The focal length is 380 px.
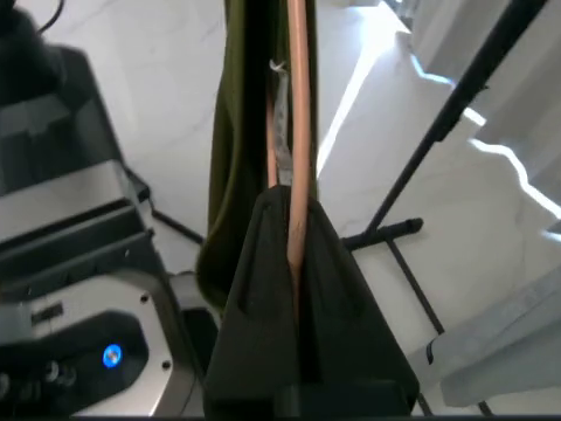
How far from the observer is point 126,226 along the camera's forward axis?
0.368 m

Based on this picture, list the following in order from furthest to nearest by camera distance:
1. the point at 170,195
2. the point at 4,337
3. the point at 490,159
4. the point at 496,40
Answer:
the point at 490,159 > the point at 170,195 > the point at 496,40 > the point at 4,337

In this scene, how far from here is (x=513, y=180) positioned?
4.557 ft

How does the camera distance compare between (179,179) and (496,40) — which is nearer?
(496,40)

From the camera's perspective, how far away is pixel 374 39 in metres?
1.729

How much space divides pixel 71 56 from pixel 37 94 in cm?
7.5

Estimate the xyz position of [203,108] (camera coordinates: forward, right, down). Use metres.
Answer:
(1.367, -0.281, -0.375)

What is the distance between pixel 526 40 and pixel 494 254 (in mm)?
695

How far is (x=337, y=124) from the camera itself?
1433 mm

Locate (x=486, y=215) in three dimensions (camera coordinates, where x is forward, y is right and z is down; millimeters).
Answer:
(1299, 684, 18)

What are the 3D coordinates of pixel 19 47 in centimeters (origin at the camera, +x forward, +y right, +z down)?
(36.6, -26.8, -16.8)

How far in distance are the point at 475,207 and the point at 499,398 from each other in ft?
1.941

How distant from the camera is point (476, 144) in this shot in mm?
1461

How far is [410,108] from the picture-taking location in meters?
1.523

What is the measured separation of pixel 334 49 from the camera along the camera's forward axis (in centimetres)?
166.3

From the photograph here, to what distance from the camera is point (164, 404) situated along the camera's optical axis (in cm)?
29.2

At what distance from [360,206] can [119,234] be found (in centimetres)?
98.1

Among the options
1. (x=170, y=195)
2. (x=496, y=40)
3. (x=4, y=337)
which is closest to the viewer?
(x=4, y=337)

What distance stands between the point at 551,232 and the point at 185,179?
3.950 feet

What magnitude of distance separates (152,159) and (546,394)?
51.12 inches

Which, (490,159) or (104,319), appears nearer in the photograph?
(104,319)

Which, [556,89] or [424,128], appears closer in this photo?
[556,89]

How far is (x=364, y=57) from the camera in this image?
165.4cm
